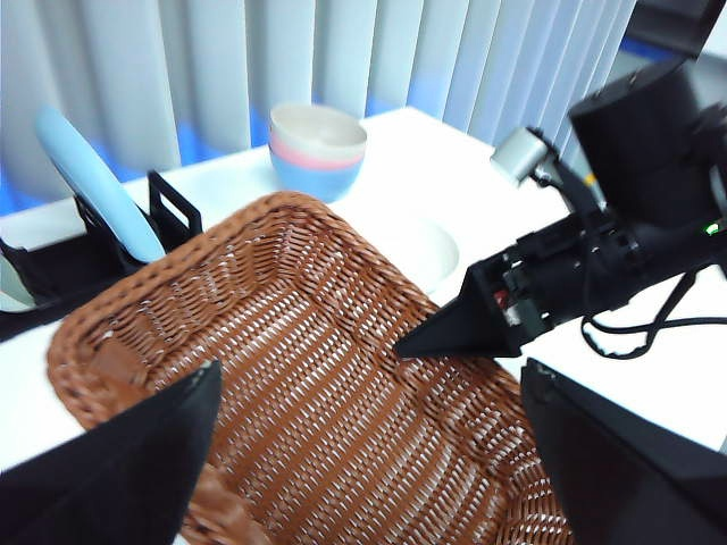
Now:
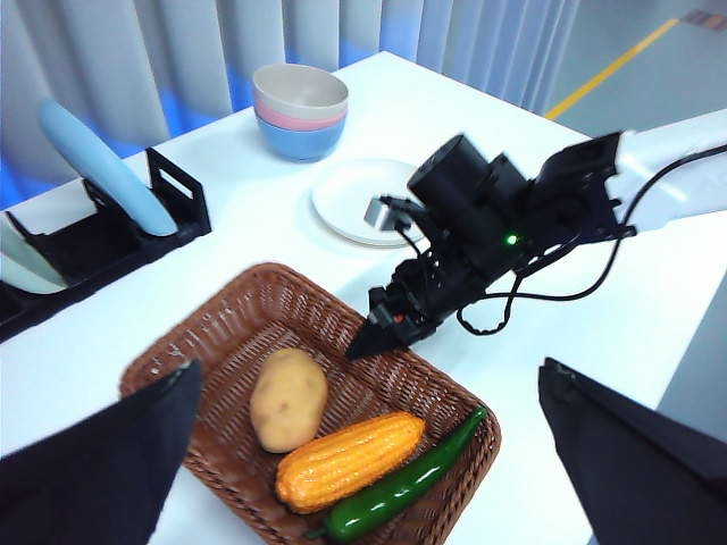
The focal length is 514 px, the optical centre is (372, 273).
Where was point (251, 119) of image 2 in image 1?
[265, 156]
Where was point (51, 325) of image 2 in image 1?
[11, 348]
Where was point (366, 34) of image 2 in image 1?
[394, 89]
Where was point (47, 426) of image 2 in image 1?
out of view
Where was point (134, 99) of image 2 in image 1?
[147, 123]
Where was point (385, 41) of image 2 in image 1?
[413, 98]
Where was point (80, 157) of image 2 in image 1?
[72, 169]
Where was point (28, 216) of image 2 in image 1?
[16, 229]
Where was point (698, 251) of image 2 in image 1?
out of view
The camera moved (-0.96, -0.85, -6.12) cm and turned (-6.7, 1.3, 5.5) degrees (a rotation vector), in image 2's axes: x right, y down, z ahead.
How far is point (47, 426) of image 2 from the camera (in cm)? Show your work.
Match in image 1: out of view, so can't triangulate
Estimated depth ≈ 50.0 cm
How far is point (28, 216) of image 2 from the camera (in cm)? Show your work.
Match in image 1: (16, 229)
Lens distortion: small
With the camera's turn undone = (16, 229) rotated by (6.7, -1.3, -5.5) degrees = (-12, 203)
Shift in x = -12 − 28 = -40 px
Pixels from centre = -12 − 372 = -384 px
Depth = (focal length × move right − pixels from centre × move ahead) ÷ shift = (514 × (-0.96) − (-384) × (-6.12)) ÷ (-40) = (-493.44 − 2350.08) ÷ (-40) = -2843.52 ÷ (-40) = 71.1 cm
